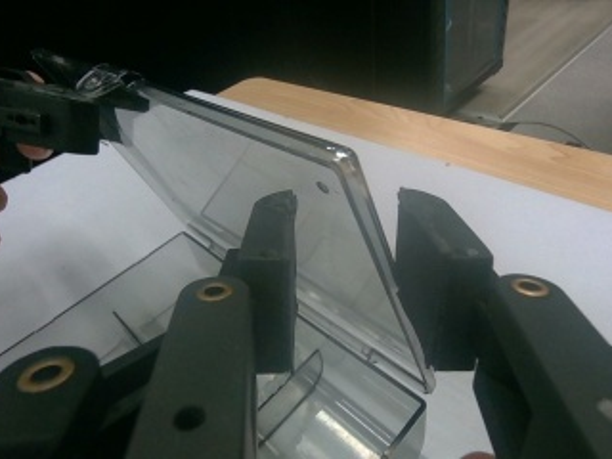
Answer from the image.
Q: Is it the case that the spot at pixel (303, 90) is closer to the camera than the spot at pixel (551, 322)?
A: nope
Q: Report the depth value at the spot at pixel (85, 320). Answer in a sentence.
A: Looking through the camera, the spot at pixel (85, 320) is about 238 millimetres away.
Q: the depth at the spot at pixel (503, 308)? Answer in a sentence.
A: From the viewpoint of this photo, the spot at pixel (503, 308) is 69 millimetres away.
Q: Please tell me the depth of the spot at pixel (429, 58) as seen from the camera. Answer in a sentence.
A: Along the camera's viewing axis, the spot at pixel (429, 58) is 1392 millimetres out.
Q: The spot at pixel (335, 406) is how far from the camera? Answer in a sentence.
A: The picture puts the spot at pixel (335, 406) at a depth of 207 millimetres.
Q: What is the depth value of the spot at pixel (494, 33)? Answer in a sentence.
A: Measured from the camera, the spot at pixel (494, 33) is 1725 millimetres away.
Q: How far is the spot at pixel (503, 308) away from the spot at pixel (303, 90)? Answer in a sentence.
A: A string stretched from the spot at pixel (503, 308) to the spot at pixel (303, 90) would measure 531 millimetres.
